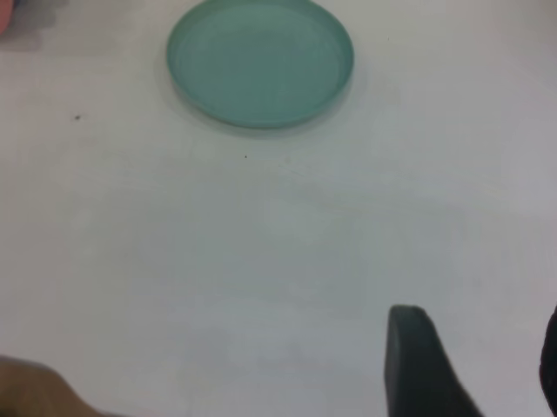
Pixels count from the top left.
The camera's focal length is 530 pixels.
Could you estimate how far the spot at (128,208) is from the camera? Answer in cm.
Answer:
49.2 cm
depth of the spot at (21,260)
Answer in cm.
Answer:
46.3 cm
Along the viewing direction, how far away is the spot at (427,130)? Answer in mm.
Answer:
550 mm
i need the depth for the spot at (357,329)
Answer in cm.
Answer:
43.9 cm
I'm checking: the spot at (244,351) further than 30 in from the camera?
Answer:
nope
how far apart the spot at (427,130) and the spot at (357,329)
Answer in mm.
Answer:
231 mm
